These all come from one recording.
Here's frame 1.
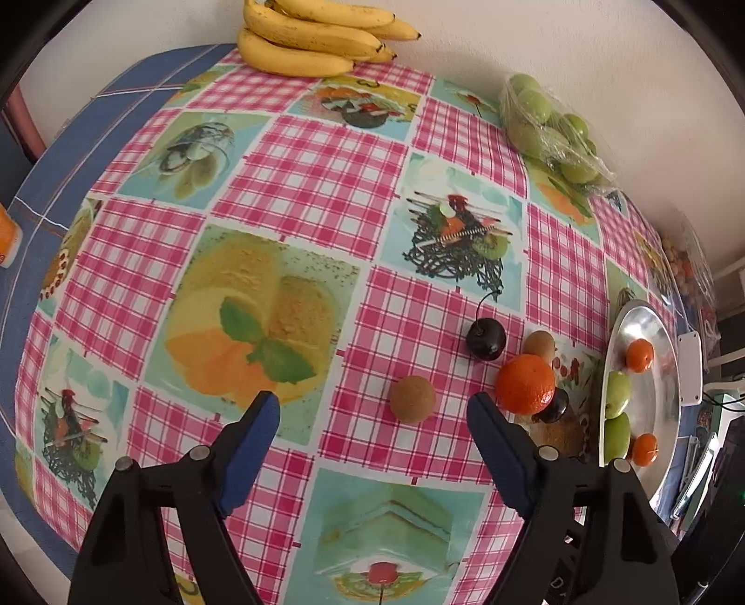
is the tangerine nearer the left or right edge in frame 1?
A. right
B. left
A
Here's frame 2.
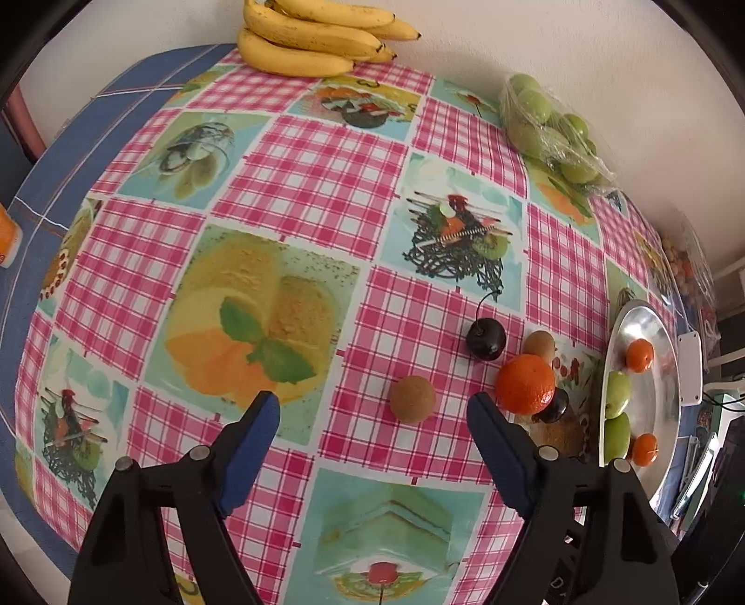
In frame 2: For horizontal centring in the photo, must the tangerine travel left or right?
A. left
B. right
A
